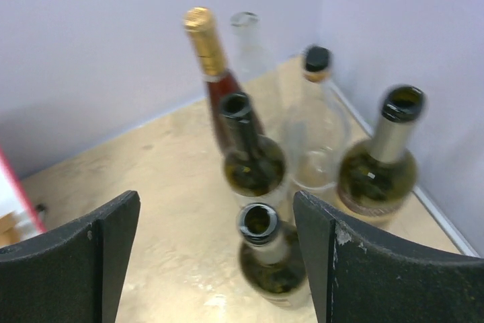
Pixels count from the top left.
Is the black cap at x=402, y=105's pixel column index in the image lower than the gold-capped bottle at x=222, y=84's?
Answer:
No.
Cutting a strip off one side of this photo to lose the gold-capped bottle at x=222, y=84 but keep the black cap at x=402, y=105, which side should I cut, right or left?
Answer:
Left.
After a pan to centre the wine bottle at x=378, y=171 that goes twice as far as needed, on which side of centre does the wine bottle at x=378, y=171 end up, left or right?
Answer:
Left.
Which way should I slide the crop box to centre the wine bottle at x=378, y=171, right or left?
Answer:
Right.
